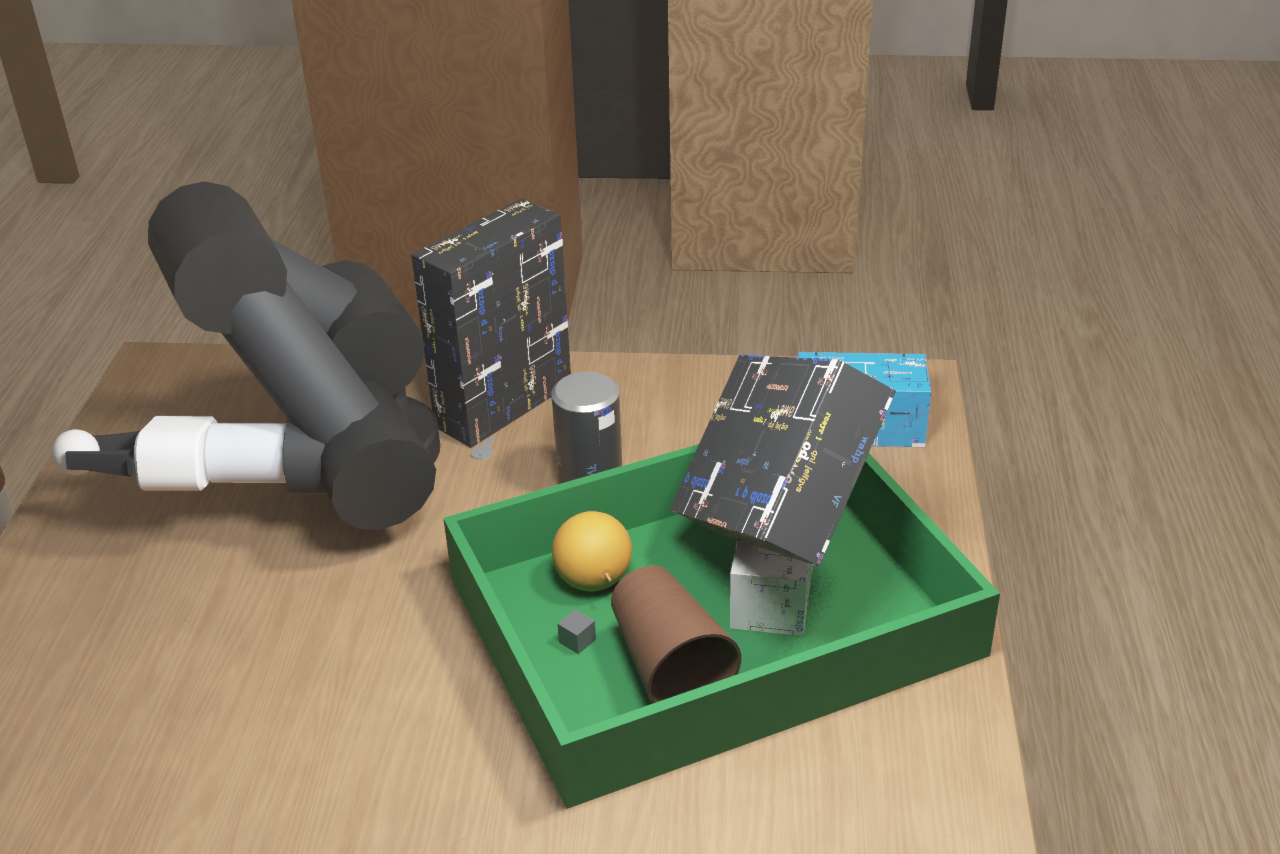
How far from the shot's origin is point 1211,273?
9.973ft

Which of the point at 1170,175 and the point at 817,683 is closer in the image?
the point at 817,683

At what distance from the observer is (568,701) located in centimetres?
127.9

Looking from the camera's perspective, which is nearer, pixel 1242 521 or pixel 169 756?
pixel 169 756

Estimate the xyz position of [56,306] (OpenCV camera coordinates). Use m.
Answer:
(-1.194, -0.247, 3.054)

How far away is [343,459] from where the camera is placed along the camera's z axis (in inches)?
53.10

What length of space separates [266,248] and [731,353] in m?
1.608

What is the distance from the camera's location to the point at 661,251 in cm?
317.0

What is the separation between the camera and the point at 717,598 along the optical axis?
1377mm

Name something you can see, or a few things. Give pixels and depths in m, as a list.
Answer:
- block [576,631]: 1.314 m
- cup [667,626]: 1.234 m

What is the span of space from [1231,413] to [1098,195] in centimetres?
82.5

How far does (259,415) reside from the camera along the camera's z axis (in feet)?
5.358

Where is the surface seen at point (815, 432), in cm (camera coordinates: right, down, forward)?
(14.2, 0.4, 120.9)

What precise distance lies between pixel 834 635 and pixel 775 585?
80mm

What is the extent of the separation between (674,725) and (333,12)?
1.726 m

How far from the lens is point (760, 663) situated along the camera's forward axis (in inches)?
51.54

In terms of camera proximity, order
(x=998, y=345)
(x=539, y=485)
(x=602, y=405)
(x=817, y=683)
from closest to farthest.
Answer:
(x=817, y=683)
(x=602, y=405)
(x=539, y=485)
(x=998, y=345)

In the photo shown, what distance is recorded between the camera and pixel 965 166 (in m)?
3.447
